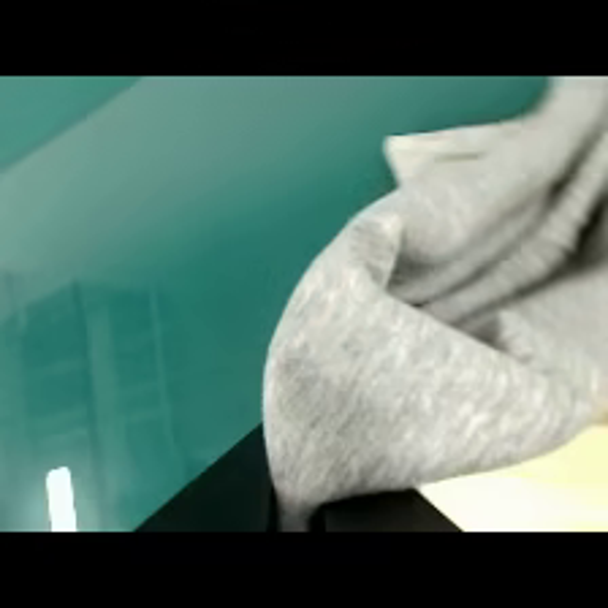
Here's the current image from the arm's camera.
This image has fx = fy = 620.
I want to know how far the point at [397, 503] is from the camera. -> 11.2 cm.
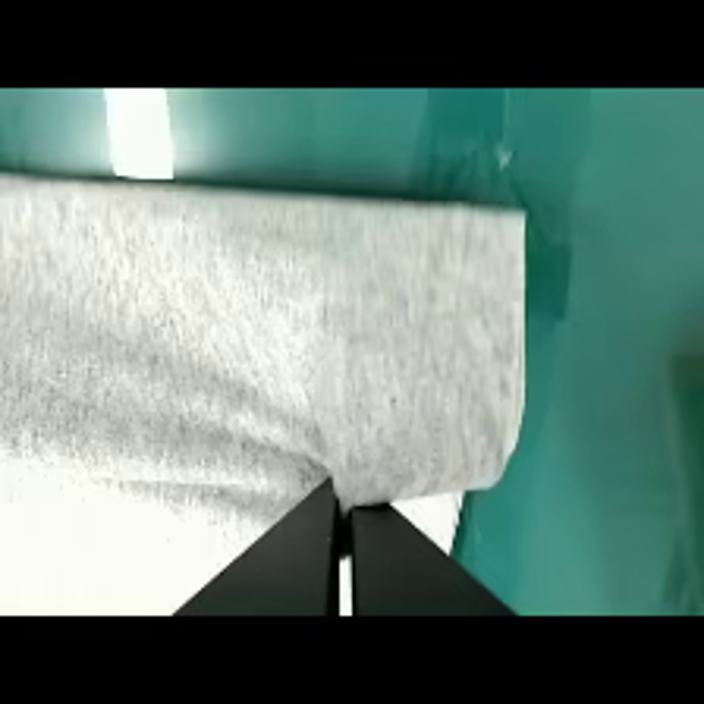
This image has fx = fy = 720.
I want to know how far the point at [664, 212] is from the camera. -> 19.7 cm.
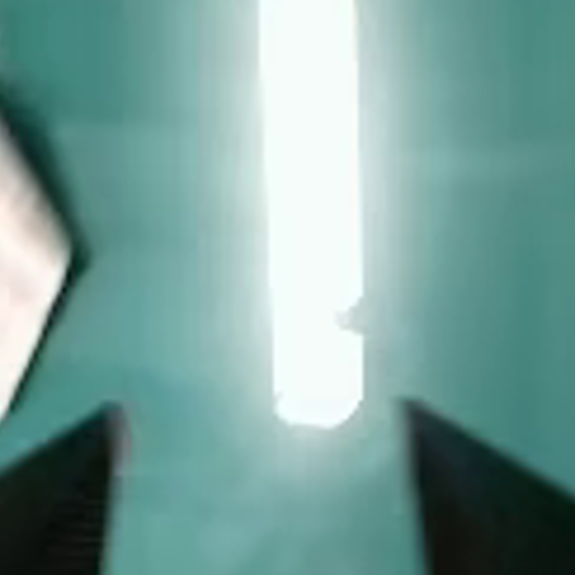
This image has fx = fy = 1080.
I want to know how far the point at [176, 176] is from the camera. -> 35.0 cm.
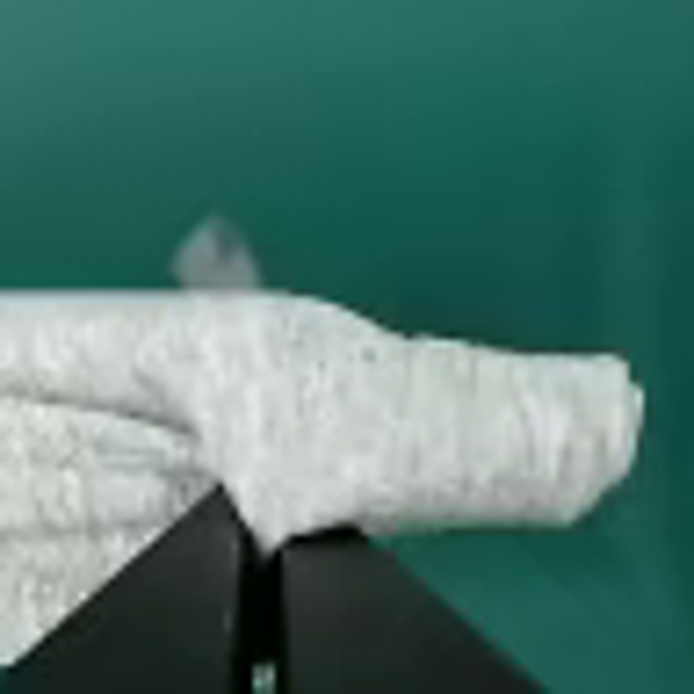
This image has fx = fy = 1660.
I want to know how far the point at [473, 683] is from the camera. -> 12.0 cm.
